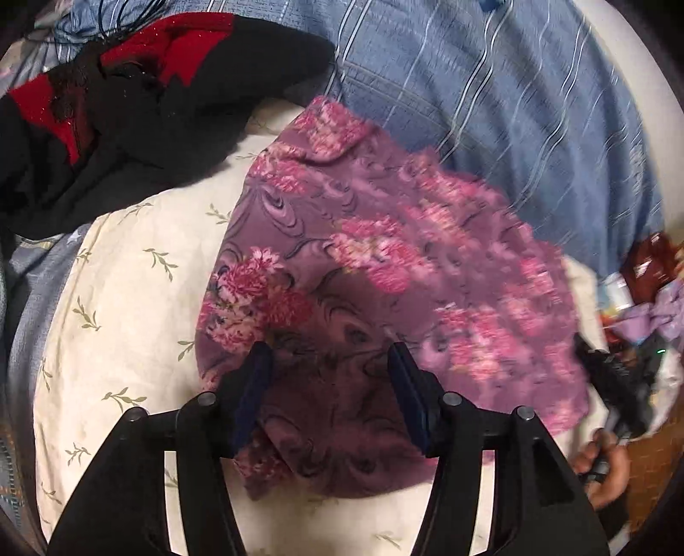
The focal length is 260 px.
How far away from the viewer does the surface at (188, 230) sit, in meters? Somewhere near 0.149 m.
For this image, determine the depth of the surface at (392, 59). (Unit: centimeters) Approximately 19.6 cm.
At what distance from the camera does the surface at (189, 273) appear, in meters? Close to 0.139 m.
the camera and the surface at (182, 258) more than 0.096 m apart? yes
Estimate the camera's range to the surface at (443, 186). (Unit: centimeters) It's roughly 25.2 cm from the lens.
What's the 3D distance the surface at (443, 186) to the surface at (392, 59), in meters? Roughly 0.151 m in a straight line.
